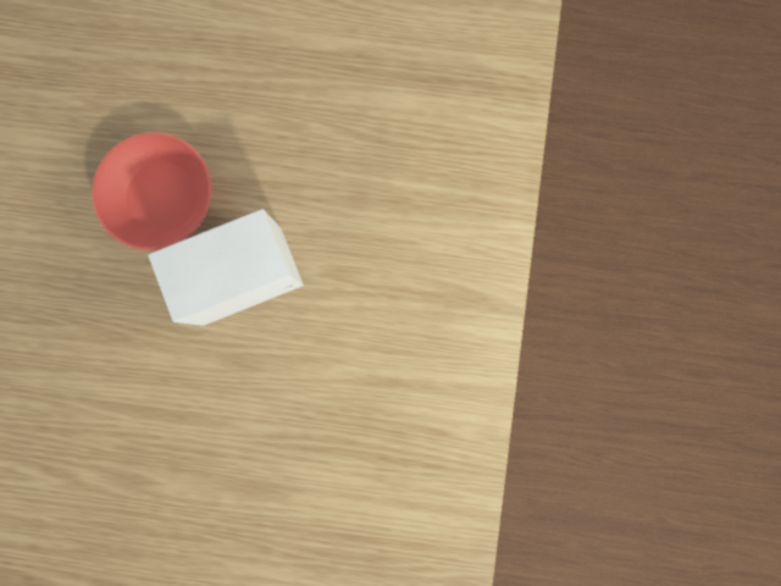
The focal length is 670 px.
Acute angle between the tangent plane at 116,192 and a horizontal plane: 47°
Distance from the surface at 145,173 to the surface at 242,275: 19.9 cm
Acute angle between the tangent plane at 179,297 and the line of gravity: 90°
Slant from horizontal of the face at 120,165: 52°
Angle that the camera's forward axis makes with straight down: 5°
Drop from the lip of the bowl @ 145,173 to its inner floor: 2.9 cm
